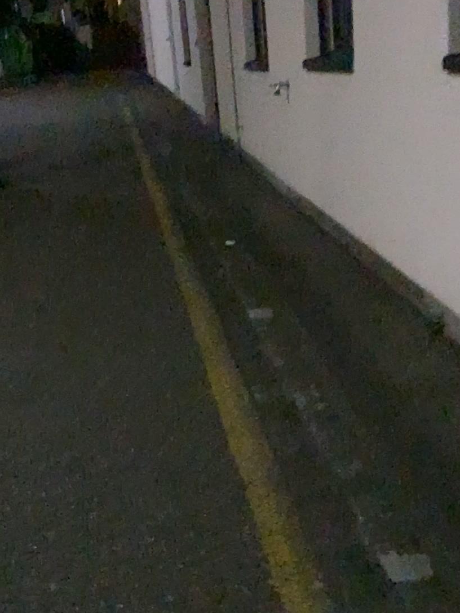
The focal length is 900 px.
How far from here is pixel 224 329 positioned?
165 inches

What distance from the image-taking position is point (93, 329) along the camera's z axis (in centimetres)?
433

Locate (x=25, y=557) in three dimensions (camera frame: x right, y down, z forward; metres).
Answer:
(-0.57, 0.70, 2.46)

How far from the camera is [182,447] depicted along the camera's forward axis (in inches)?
121

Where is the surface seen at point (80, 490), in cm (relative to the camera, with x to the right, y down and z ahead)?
(-47, 58, 282)

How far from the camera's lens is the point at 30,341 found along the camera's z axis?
4.22 meters

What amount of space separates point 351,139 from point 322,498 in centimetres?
282

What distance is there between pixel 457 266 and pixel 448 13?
95 centimetres

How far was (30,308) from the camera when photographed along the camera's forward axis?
15.4ft

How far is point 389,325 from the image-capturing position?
394cm

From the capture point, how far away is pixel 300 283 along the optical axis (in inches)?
185

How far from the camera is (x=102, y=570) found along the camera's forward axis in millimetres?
2377

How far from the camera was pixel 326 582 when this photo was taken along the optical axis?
89.3 inches

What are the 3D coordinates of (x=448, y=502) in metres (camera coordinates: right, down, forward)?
(0.61, 0.55, 2.48)
